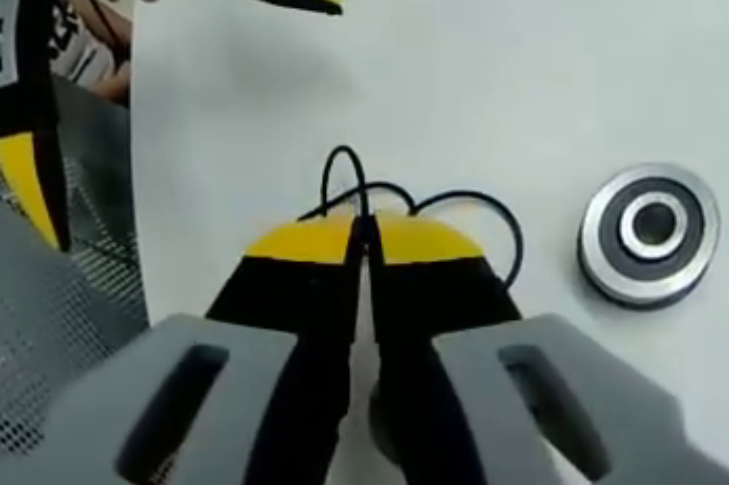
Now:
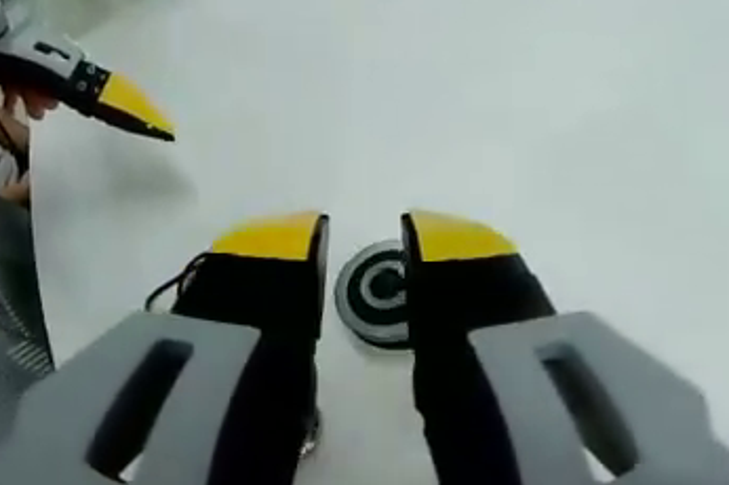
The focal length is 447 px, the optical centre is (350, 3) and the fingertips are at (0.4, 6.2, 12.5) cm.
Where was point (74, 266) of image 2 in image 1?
[183, 178]
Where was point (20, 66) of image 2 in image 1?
out of view
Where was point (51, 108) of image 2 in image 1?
out of view
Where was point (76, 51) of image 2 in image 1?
out of view
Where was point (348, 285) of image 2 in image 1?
[600, 223]
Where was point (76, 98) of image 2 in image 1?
out of view
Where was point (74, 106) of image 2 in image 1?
out of view
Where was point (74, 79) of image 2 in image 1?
out of view
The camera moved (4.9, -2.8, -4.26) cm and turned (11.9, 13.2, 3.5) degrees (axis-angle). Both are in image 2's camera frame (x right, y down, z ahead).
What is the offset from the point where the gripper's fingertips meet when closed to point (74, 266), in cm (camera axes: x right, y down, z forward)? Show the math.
In image 1: (183, 178)
Lens distortion: too large to triangulate
Depth: about 19.7 cm
Right of the camera: about -16.7 cm
Down from the camera: about 15.9 cm
Offset = (right, down, depth) - fingertips = (-16.7, 15.9, 19.7) - (0.4, 6.2, 12.5) = (-17.1, 9.7, 7.2) cm
Between the fingers? no
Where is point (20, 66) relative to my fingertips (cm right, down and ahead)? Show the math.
In image 1: out of view, so can't triangulate
Depth: about 20.9 cm
Right of the camera: about -19.5 cm
Down from the camera: about 3.7 cm
Offset = (right, down, depth) - fingertips = (-19.5, 3.7, 20.9) - (0.4, 6.2, 12.5) = (-19.9, -2.5, 8.4) cm
Between the fingers? no
